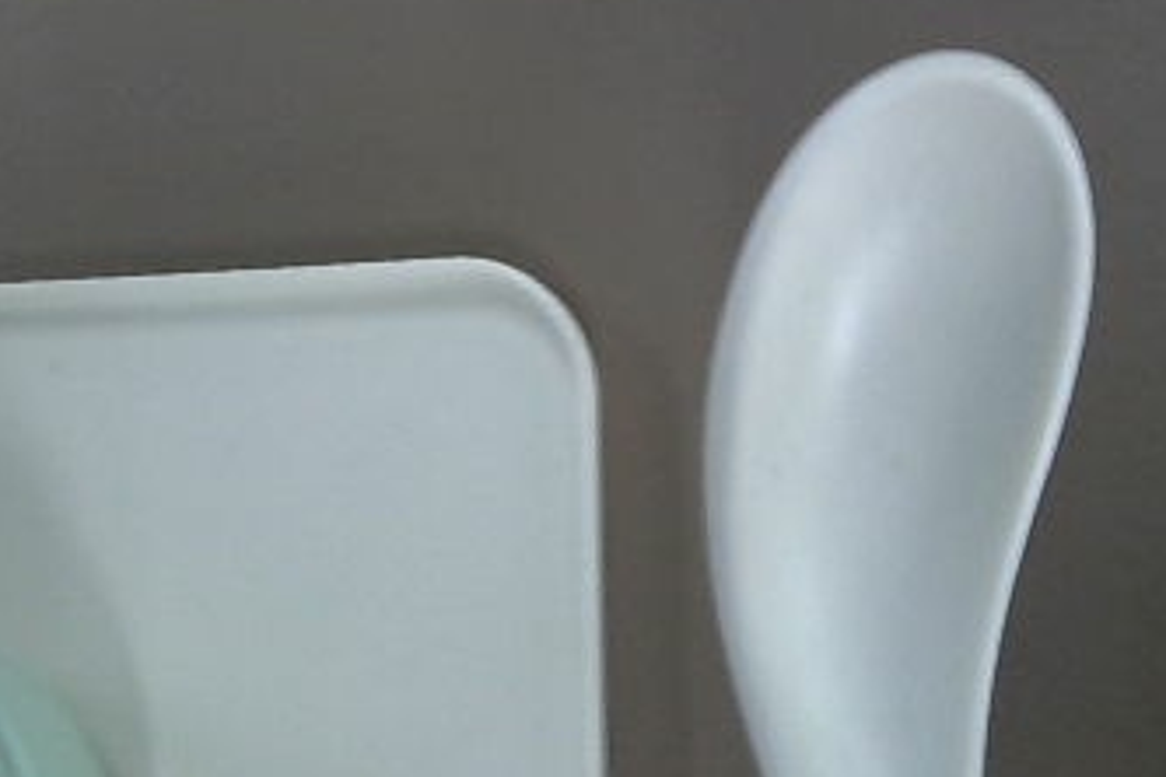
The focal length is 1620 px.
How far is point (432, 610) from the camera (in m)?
0.389
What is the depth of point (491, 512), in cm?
38.8
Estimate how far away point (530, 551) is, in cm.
38.4
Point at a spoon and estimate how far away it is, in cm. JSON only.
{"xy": [901, 330], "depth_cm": 17.7}
